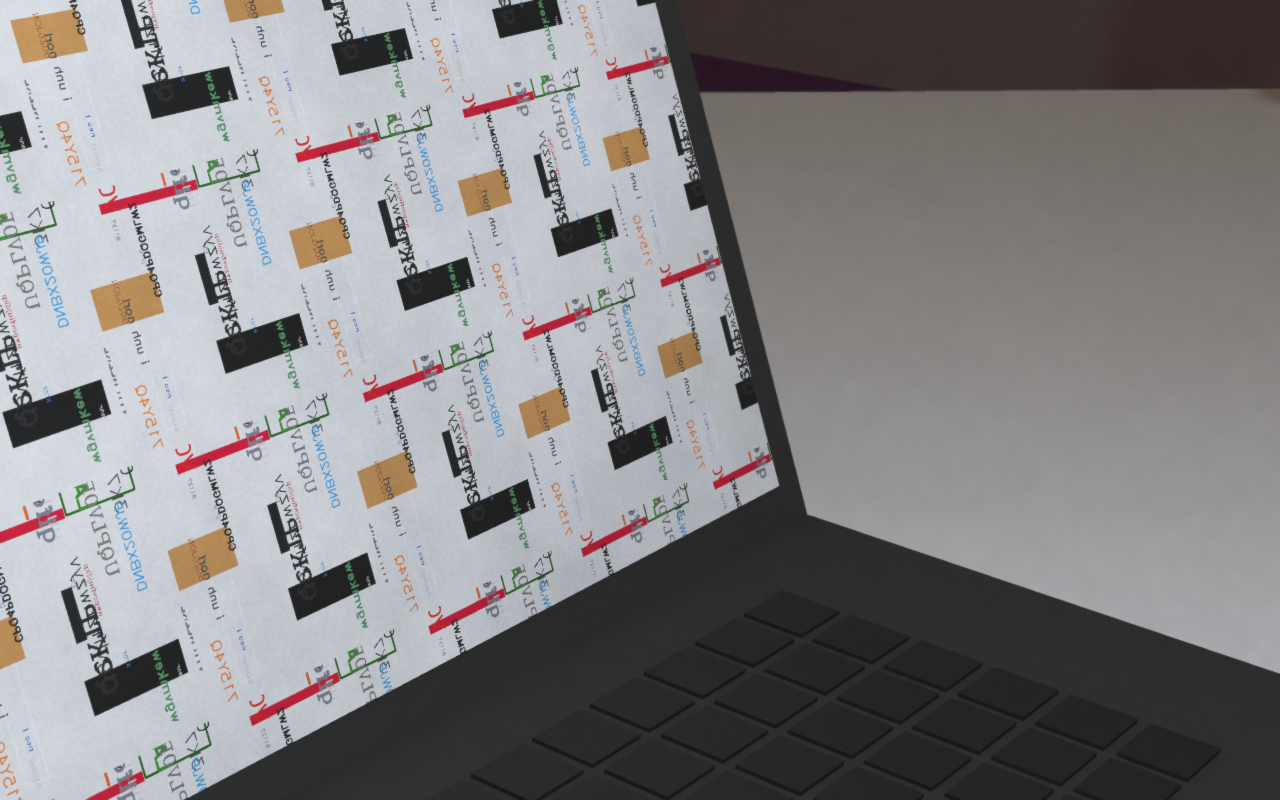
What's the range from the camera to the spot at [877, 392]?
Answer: About 70.1 centimetres.
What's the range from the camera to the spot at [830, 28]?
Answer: About 379.3 centimetres.
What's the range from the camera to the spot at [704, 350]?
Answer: About 56.3 centimetres.
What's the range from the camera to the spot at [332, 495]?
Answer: About 46.7 centimetres.
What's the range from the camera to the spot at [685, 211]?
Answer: About 56.3 centimetres.
